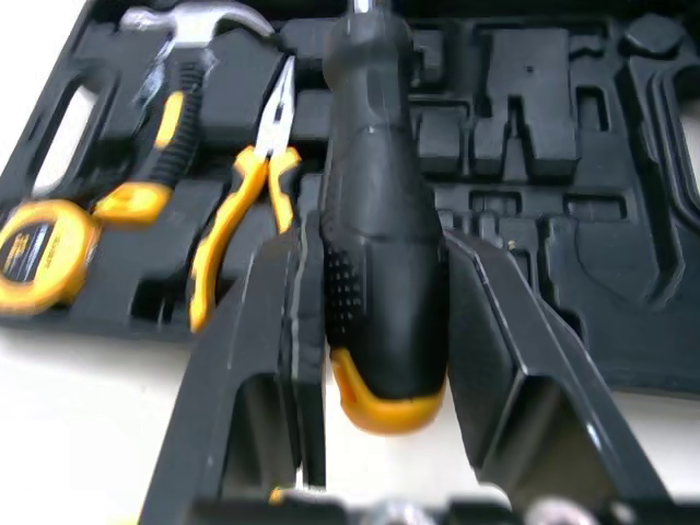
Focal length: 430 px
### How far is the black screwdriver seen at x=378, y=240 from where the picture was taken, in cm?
roughly 7.6 cm

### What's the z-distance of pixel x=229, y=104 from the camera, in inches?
roughly 8.0 in

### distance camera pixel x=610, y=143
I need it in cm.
roughly 18.4 cm

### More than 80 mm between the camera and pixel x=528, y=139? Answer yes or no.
yes

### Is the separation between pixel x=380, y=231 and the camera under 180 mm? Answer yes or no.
yes

